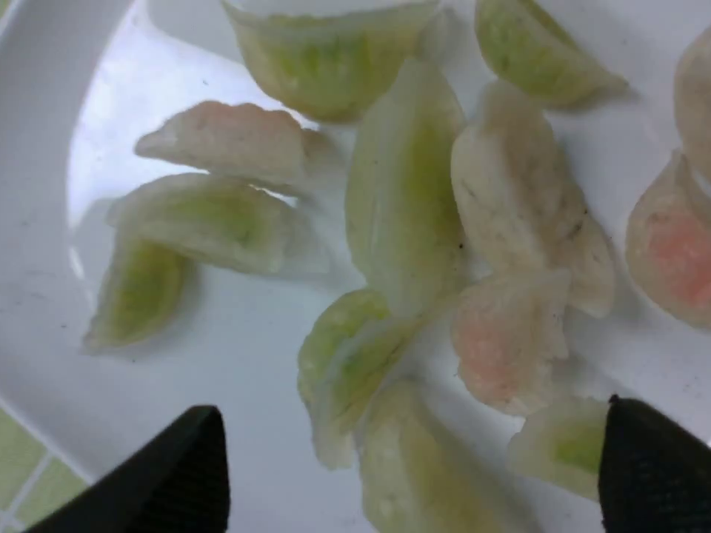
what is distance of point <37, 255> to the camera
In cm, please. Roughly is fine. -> Around 21 centimeters
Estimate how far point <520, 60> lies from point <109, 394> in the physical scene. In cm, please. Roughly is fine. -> Around 15 centimeters
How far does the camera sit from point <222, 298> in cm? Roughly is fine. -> Around 20 centimeters
